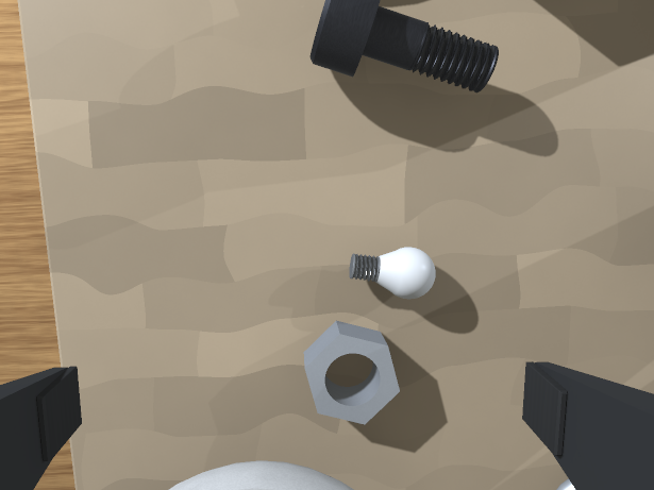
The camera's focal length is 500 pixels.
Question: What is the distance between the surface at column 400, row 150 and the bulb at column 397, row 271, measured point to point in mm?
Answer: 57 mm

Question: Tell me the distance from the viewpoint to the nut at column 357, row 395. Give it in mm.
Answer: 234 mm

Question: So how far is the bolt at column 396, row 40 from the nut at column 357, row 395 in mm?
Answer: 156 mm

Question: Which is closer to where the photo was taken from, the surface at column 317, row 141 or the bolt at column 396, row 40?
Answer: The bolt at column 396, row 40

